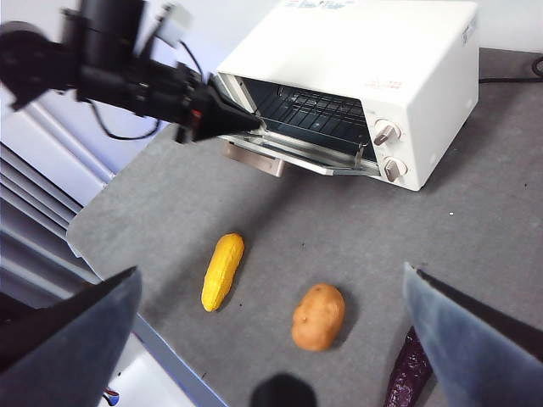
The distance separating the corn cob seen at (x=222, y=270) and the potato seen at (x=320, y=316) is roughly 18.9 cm.
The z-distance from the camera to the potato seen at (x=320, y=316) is 49.3 cm.
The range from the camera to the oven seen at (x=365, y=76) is 49.4 cm.
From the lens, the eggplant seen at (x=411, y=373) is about 43.9 cm away.
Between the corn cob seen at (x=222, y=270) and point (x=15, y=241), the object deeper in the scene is point (x=15, y=241).
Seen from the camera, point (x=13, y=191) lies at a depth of 132.2 cm.
